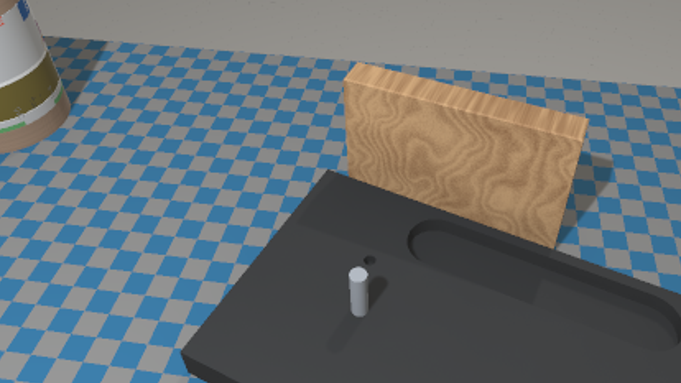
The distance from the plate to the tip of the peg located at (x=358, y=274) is 2.5 cm.
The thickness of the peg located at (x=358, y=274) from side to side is 0.8 cm.
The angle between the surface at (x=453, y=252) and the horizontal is 0°.
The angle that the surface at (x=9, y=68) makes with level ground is 90°.
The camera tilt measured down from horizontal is 46°.
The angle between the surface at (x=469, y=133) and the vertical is 0°.
